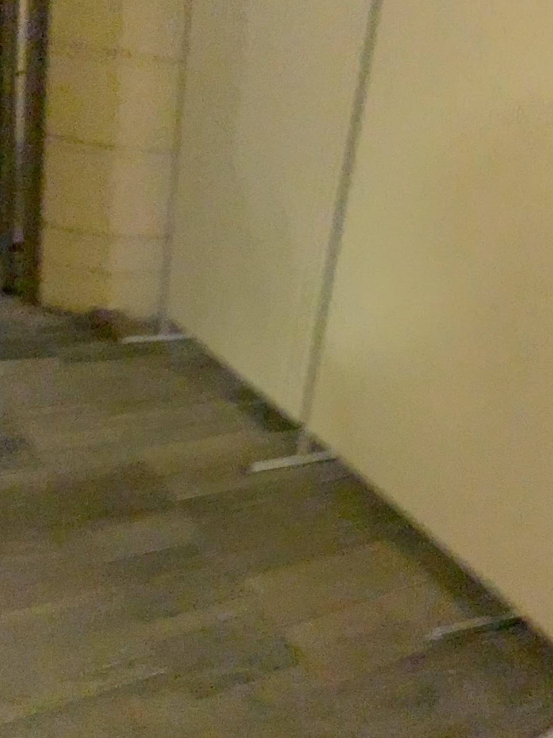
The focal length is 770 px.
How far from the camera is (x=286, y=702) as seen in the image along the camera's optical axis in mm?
1672

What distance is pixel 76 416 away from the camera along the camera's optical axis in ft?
9.11

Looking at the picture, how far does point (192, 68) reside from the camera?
3200mm

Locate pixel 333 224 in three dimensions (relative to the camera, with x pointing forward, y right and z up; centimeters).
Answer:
(242, 18, 46)

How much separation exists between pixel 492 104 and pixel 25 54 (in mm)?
2550

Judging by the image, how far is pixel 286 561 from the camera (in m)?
2.15

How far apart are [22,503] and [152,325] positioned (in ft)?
5.38

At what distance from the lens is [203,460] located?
8.59 feet

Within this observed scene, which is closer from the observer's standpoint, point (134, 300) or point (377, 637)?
point (377, 637)

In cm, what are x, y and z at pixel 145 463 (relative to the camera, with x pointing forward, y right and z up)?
(254, -43, -31)

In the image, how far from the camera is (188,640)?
5.92 ft

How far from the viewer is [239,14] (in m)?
2.80

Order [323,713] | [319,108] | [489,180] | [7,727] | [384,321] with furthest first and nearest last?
[319,108]
[384,321]
[489,180]
[323,713]
[7,727]

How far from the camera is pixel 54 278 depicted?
12.4 ft

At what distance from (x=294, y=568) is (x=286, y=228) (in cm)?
116

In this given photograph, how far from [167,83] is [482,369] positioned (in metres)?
2.24

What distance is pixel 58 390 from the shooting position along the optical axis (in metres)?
2.95

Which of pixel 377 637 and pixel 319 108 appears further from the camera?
pixel 319 108

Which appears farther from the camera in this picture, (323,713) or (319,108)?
(319,108)

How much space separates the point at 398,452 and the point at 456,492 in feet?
0.81

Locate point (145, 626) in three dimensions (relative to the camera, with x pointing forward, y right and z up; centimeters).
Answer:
(183, -31, -60)

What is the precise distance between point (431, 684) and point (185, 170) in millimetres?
2338

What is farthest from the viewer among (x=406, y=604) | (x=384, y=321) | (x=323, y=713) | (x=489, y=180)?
(x=384, y=321)
